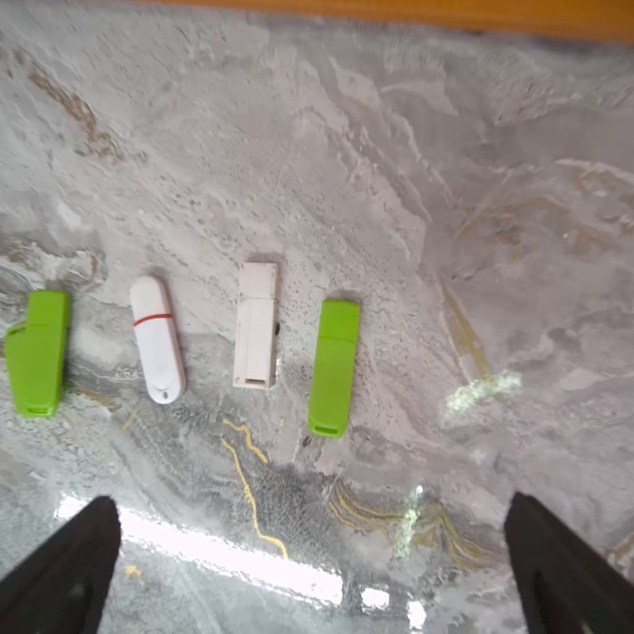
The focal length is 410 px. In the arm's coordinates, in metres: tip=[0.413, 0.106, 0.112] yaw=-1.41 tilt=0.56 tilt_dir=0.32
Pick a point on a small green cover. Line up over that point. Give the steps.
Small green cover: at (334, 367)
Spot straight below the gripper: (331, 429)
Error right in the image ≈ 0.002 m
Error up in the image ≈ 0.025 m
Image right, in the arm's axes = (cos(yaw), sin(yaw)) = (cos(-1.41), sin(-1.41)) = (0.160, -0.987)
Image up, in the arm's axes = (-sin(yaw), cos(yaw)) = (0.987, 0.160)
Move = error right * image right + error up * image up = 0.002 * (0.160, -0.987) + 0.025 * (0.987, 0.160) = (0.025, 0.002) m
Target = tip + move = (0.413, 0.106) + (0.025, 0.002) = (0.438, 0.108) m
Length of the move = sqrt(0.025^2 + 0.002^2) = 0.025 m
Lined up already (within 0.02 m)? 0.025 >= 0.02, so no
